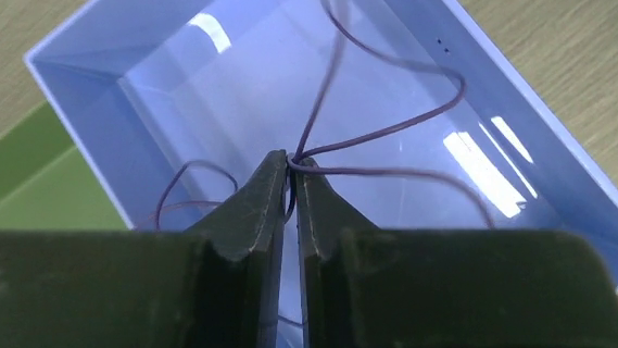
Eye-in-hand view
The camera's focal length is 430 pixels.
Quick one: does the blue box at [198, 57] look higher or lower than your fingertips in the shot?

higher

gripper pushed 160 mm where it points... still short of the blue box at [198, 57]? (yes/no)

no

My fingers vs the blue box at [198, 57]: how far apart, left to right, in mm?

left: 58 mm

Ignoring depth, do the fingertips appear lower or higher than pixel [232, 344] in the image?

higher

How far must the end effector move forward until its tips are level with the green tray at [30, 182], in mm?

61 mm

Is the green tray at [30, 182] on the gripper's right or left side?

left

